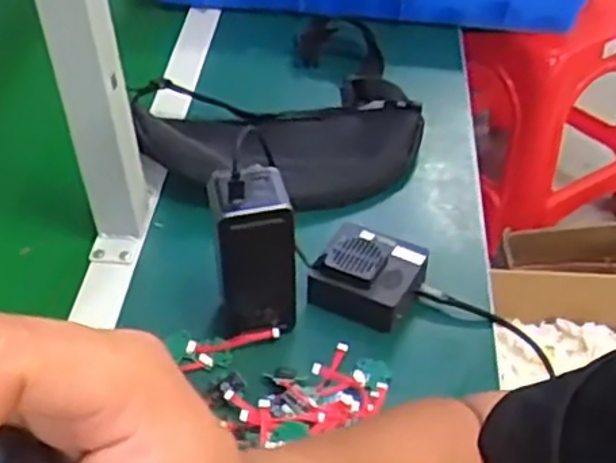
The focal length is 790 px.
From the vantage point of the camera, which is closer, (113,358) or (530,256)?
(113,358)

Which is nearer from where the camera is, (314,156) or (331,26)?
(314,156)

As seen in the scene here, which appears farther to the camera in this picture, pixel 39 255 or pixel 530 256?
pixel 530 256

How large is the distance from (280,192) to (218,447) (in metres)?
0.34

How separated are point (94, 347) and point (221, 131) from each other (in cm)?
63.0

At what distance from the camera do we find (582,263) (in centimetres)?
134.5

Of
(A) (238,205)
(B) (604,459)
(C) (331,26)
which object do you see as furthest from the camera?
(C) (331,26)

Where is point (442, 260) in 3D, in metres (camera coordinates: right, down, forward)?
(0.112, 0.025, 0.678)

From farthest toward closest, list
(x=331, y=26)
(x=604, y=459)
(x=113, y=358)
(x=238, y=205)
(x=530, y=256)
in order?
(x=530, y=256)
(x=331, y=26)
(x=238, y=205)
(x=604, y=459)
(x=113, y=358)

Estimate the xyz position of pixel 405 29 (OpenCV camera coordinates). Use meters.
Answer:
(0.112, -0.233, 0.933)

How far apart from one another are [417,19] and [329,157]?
0.28 metres

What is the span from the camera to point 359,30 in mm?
880

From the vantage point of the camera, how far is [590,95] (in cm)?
145.8

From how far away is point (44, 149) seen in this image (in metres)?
0.67

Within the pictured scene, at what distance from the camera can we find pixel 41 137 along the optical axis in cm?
65.9

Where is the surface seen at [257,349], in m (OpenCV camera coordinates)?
(-0.038, 0.090, 0.601)

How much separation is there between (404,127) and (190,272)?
0.26m

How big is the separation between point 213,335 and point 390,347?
0.446ft

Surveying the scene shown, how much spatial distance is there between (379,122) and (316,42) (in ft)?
0.58

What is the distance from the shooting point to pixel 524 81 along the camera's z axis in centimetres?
136.5

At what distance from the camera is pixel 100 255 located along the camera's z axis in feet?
2.25

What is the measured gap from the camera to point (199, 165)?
0.72m

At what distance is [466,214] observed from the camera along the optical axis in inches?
28.77
